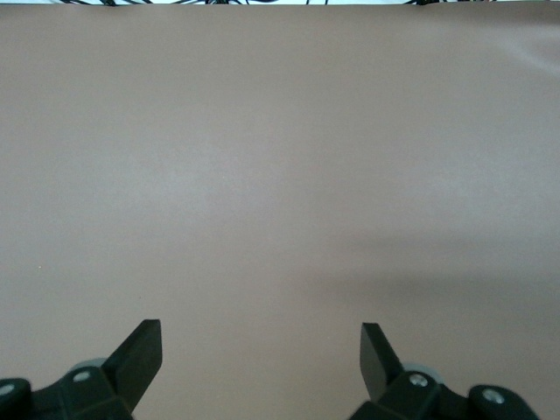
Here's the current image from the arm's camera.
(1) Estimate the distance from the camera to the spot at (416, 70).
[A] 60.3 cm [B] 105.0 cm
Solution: A
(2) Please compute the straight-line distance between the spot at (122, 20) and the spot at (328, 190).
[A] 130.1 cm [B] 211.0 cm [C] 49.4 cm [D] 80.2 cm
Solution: C
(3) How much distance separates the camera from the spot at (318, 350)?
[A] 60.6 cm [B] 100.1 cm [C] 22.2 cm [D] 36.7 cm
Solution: A
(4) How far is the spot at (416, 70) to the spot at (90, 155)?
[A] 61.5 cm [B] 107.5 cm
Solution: A
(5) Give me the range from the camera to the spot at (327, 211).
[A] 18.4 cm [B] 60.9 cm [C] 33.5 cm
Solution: B
